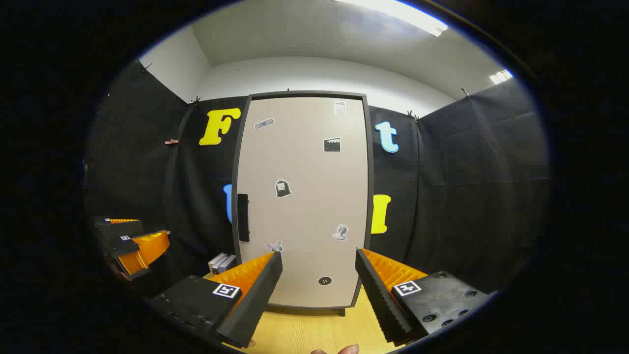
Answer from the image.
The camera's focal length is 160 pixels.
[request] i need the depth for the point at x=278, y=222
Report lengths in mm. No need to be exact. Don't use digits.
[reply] three hundred seventy-eight millimetres
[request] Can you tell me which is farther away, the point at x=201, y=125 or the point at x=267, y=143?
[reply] the point at x=201, y=125
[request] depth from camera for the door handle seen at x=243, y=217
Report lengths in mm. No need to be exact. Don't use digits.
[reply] three hundred seventy-eight millimetres
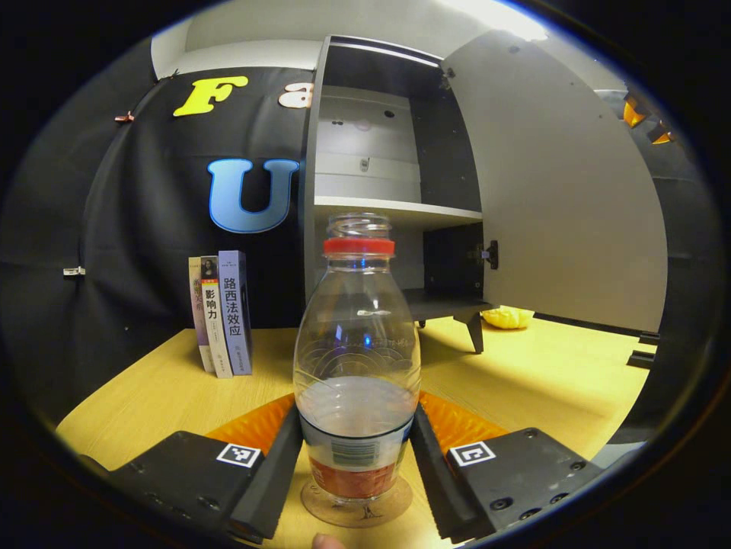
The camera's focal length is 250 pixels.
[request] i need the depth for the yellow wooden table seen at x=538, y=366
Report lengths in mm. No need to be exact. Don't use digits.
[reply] three hundred seventy-five millimetres
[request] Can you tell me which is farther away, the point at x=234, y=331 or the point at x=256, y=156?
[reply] the point at x=256, y=156
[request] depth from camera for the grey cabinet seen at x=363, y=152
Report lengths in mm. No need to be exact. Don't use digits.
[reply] six hundred fifty millimetres
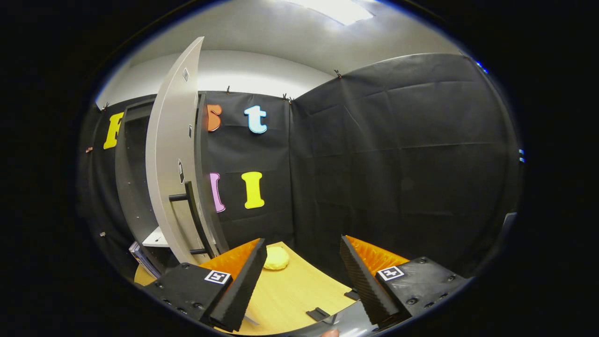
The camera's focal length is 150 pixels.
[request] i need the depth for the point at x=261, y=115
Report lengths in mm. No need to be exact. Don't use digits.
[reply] one thousand fifteen millimetres
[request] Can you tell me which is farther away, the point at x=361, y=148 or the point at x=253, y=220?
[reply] the point at x=253, y=220
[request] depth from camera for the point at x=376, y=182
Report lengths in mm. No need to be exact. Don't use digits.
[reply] six hundred sixteen millimetres
